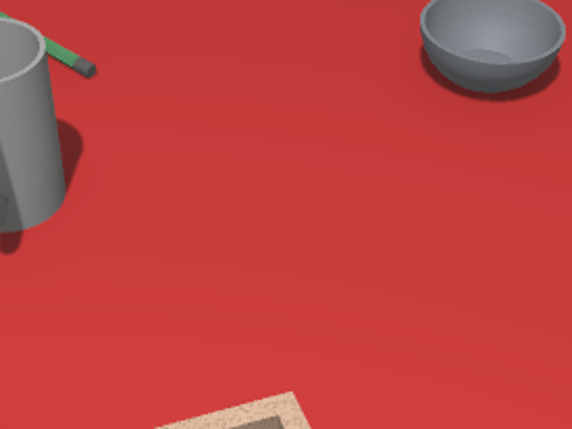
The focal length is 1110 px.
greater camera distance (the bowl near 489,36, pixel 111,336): the bowl near 489,36
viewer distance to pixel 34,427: 20.5 inches
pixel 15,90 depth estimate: 22.4 inches
